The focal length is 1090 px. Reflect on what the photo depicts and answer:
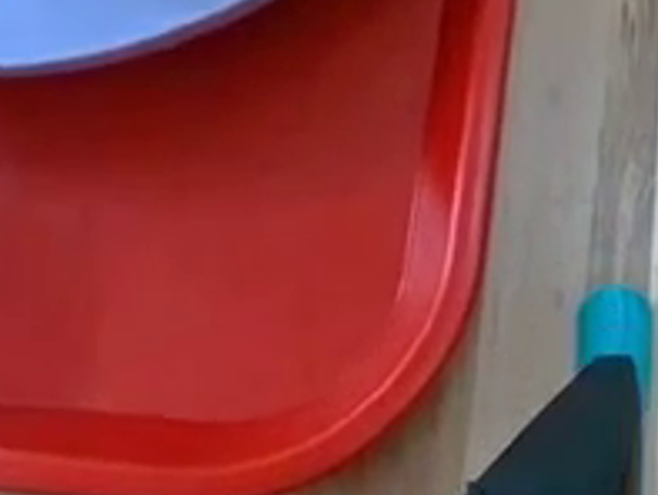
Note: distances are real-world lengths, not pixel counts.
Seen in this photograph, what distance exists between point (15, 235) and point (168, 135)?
47 millimetres

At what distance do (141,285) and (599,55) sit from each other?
139 millimetres

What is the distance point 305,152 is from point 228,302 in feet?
0.150

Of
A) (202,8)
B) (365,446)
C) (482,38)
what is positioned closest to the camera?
(365,446)

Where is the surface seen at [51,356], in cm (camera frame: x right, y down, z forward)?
(-6.8, 2.8, 30.3)

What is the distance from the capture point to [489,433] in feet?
0.908

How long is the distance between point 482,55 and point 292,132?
5.9 cm

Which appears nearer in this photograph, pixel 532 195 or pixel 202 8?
pixel 532 195

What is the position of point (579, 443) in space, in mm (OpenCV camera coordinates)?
(19, 15, 83)

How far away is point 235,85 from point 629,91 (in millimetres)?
111

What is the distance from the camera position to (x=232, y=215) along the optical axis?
12.03 inches

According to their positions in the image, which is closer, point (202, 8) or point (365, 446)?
point (365, 446)

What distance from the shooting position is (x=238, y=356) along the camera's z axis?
0.293m

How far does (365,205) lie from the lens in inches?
11.77

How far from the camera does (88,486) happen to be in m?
0.270

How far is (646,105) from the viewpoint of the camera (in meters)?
0.294

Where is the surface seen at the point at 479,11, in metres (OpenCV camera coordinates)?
(0.040, -0.063, 0.288)

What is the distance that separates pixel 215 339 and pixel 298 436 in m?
0.041

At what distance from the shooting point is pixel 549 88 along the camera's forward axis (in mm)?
301

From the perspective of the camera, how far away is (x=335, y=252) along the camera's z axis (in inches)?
11.68

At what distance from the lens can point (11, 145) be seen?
32.4 centimetres

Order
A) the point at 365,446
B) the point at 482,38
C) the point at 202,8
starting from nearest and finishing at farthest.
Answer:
the point at 365,446 < the point at 482,38 < the point at 202,8

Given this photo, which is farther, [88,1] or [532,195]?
[88,1]
